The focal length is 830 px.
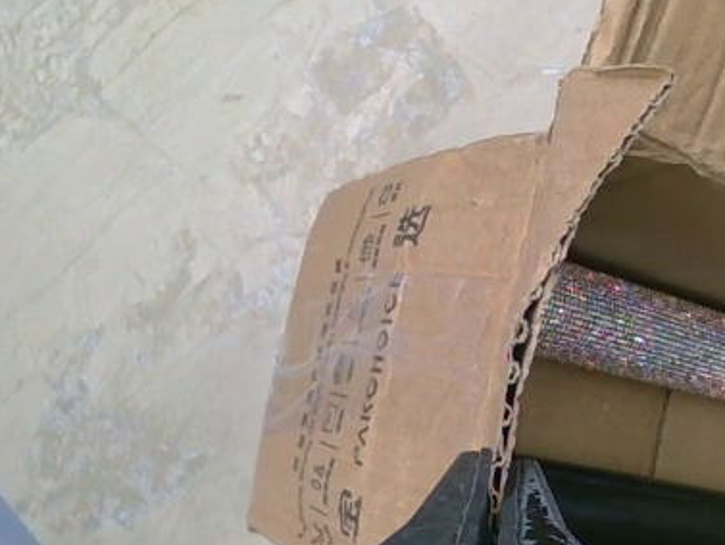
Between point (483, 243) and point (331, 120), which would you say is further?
point (331, 120)

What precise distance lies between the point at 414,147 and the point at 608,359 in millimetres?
222

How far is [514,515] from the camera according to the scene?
10.7cm

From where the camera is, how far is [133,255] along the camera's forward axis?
0.547 metres

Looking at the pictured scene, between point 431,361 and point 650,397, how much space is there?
212mm

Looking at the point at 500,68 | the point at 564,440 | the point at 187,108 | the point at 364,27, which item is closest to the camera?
the point at 564,440

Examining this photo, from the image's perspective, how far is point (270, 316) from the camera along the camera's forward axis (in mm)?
508

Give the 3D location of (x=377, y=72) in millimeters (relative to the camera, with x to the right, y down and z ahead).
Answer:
(11, -114, 496)

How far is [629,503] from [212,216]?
0.312m

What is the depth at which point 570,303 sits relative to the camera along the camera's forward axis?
10.97 inches

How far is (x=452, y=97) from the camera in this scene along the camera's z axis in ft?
1.564

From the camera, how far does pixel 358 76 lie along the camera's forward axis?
50.1 cm

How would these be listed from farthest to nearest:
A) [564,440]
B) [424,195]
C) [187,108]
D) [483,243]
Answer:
[187,108], [564,440], [424,195], [483,243]

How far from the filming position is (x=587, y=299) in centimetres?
28.1

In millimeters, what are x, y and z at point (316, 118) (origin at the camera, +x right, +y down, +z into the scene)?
(-24, -89, 508)

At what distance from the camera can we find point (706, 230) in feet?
0.801

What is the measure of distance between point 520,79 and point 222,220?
0.195 metres

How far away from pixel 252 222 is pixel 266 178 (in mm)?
27

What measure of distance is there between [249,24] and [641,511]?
369 millimetres

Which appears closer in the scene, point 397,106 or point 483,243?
point 483,243

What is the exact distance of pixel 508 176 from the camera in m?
0.185

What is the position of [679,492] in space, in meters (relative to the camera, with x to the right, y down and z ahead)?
(0.136, 0.095, 0.335)
